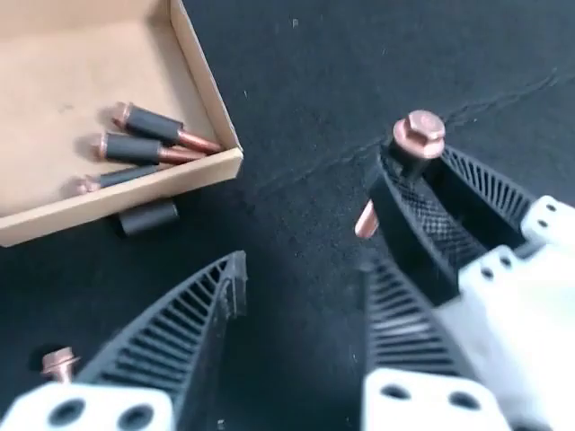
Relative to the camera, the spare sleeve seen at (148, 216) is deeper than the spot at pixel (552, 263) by 0.150 metres.
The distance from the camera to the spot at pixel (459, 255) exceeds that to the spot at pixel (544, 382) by 0.029 metres.
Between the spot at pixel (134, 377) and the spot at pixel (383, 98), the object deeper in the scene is the spot at pixel (383, 98).
